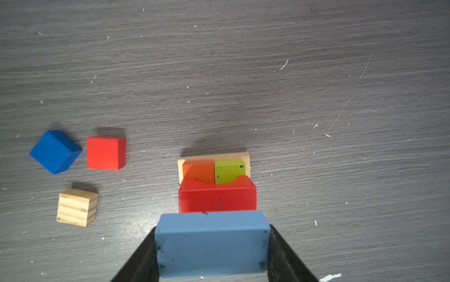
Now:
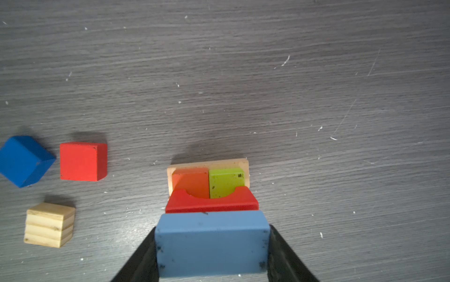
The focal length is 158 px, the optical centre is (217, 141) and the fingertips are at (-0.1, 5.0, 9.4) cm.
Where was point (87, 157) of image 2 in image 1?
[109, 150]
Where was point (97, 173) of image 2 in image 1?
[118, 163]
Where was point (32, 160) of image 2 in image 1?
[64, 151]
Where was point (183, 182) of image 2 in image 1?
[192, 171]
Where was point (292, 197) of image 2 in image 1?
[289, 188]
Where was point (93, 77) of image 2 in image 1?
[114, 80]
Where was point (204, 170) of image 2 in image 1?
[210, 162]
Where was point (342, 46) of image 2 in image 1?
[336, 51]
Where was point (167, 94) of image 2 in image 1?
[177, 95]
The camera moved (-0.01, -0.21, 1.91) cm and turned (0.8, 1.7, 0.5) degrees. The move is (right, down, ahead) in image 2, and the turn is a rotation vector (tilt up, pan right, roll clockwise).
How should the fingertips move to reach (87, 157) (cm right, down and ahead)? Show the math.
Match in image 1: (109, 150)
Lens distortion: small
Corrected for the turn = (109, 150) rotated by (-0.8, -1.7, -0.5) degrees = (102, 153)
Parallax in x = 102 - 87 = 15 px
Pixels from centre = 102 - 217 = -115 px
Depth = (focal length * move right - pixels from centre * move ahead) / parallax = (158 * (-0.01) - (-115) * 1.91) / 15 = (-1.58 - (-219.65)) / 15 = 218.07 / 15 = 14.5 cm
Right of the camera = (x - centre x) * depth / focal length = (87 - 217) * 14.5 / 158 = -11.9 cm
Down from the camera = (y - centre y) * depth / focal length = (157 - 141) * 14.5 / 158 = 1.5 cm
From the fingertips = (right, down, depth) - fingertips = (-11.9, 1.5, 14.5) - (-0.1, 5.0, 9.4) = (-11.8, -3.5, 5.1) cm
Is that point where the fingertips would close? no
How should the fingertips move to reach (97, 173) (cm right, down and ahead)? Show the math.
Match in image 1: (118, 163)
Lens distortion: small
Corrected for the turn = (118, 163) rotated by (-0.8, -1.7, -0.5) degrees = (111, 167)
Parallax in x = 111 - 97 = 14 px
Pixels from centre = 111 - 217 = -106 px
Depth = (focal length * move right - pixels from centre * move ahead) / parallax = (158 * (-0.01) - (-106) * 1.91) / 14 = (-1.58 - (-202.46)) / 14 = 200.88 / 14 = 14.3 cm
Right of the camera ~ -10.8 cm
Down from the camera ~ 2.7 cm
From the fingertips = (right, down, depth) - fingertips = (-10.8, 2.7, 14.3) - (-0.1, 5.0, 9.4) = (-10.7, -2.3, 4.9) cm
Is that point where the fingertips would close? no
